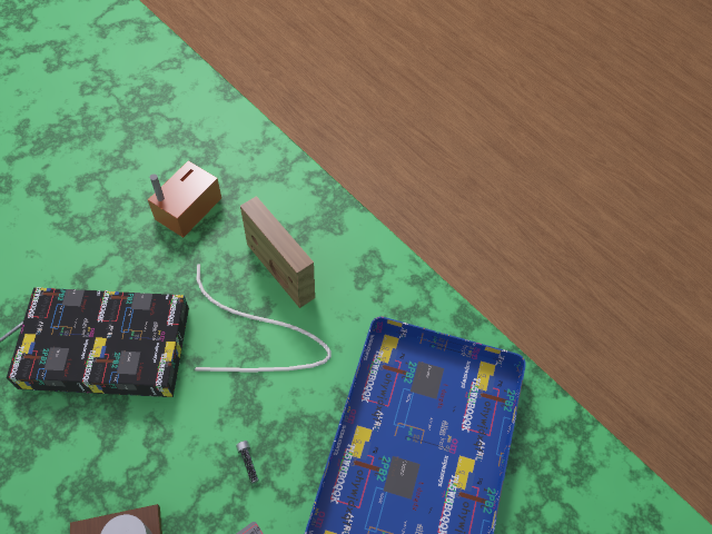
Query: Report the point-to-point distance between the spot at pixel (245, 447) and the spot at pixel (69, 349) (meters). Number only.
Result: 0.197
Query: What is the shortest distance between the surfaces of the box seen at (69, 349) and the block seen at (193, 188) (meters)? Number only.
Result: 0.087
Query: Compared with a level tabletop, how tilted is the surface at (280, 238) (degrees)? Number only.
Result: 0
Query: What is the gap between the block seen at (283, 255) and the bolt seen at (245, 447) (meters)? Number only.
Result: 0.152
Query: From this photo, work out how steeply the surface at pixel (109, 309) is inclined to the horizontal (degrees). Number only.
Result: 0
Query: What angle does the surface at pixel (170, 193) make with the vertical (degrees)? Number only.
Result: 90
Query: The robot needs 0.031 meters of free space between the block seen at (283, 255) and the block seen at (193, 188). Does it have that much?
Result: Yes.
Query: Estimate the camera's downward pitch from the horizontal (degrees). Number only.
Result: 59
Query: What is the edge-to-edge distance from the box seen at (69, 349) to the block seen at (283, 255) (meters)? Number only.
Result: 0.092
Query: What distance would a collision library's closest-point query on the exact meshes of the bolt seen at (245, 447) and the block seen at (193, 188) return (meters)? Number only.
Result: 0.248
